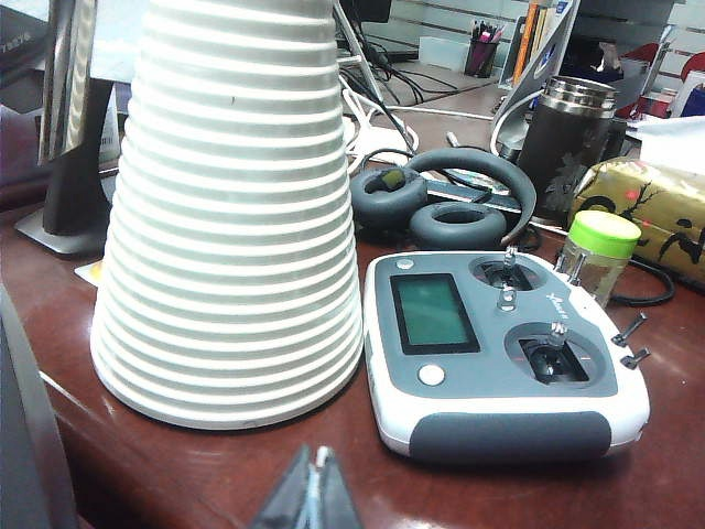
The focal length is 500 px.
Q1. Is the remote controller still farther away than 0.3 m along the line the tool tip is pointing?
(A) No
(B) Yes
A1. A

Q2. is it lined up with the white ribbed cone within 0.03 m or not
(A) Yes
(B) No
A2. B

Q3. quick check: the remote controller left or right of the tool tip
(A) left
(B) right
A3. B

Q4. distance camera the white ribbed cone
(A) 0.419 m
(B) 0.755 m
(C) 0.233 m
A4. C

